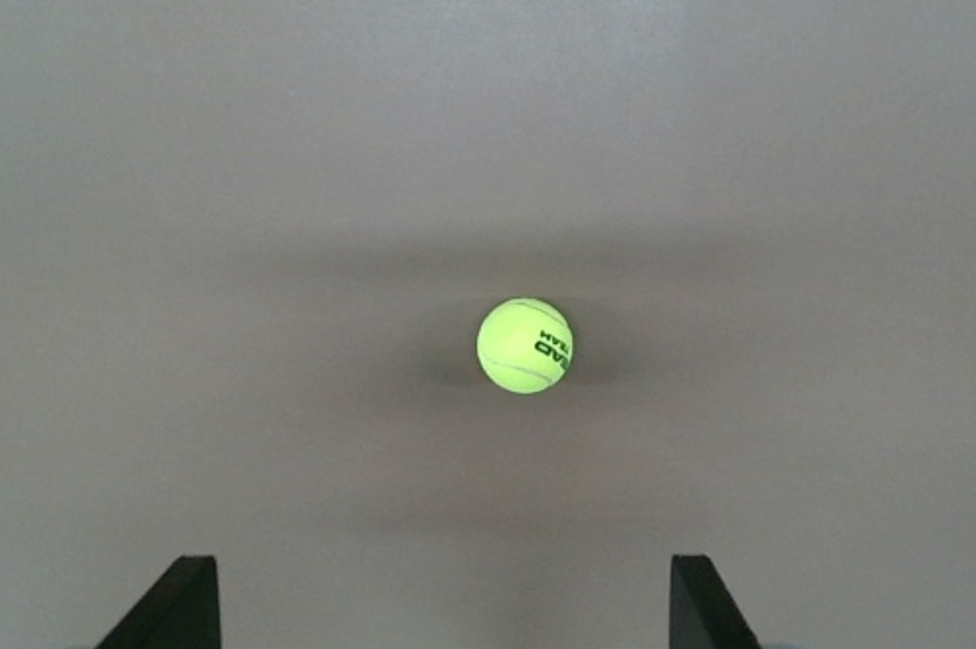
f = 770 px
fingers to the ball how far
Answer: Approx. 313 millimetres
